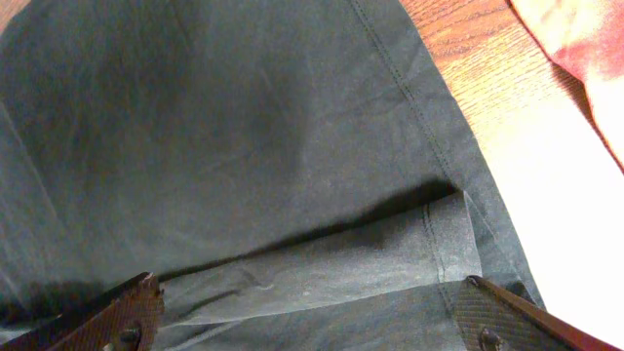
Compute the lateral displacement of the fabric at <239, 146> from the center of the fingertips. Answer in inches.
2.1in to the left, approximately.

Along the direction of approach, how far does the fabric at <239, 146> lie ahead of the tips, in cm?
That'd be 15.1cm.

